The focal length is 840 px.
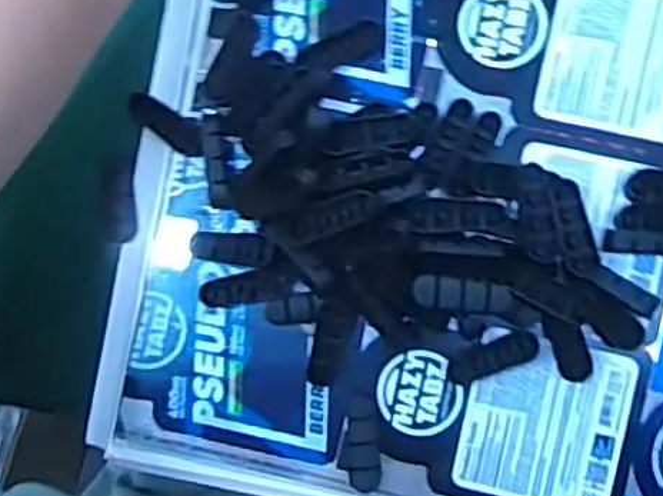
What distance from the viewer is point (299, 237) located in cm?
41.5

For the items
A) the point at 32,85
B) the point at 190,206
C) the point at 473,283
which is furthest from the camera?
the point at 190,206

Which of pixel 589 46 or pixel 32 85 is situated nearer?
pixel 32 85

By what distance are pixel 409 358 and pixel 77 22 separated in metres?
0.224

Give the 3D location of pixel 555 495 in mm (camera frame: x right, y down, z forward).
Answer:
(113, 125, 424)

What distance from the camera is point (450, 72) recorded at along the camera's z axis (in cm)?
43.3

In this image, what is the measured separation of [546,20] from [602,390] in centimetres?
19.0

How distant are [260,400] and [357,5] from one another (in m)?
0.211

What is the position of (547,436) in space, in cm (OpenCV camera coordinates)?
(11.0, 9.6, 42.6)

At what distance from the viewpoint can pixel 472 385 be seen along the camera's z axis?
43.0cm

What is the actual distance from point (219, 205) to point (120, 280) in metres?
0.071

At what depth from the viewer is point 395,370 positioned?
1.419 ft

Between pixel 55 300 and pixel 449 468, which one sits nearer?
pixel 449 468

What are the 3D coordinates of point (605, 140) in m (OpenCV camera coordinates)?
(0.139, -0.055, 0.427)

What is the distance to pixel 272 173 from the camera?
16.34 inches

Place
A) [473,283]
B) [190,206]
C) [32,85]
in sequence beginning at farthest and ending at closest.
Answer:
[190,206] > [473,283] > [32,85]

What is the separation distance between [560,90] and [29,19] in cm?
25.3

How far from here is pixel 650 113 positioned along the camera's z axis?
0.422 metres

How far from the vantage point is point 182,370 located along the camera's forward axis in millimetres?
439

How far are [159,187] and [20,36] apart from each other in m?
0.127

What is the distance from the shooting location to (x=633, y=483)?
0.422 m

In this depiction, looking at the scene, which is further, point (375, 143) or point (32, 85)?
point (375, 143)

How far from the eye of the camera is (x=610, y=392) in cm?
42.3
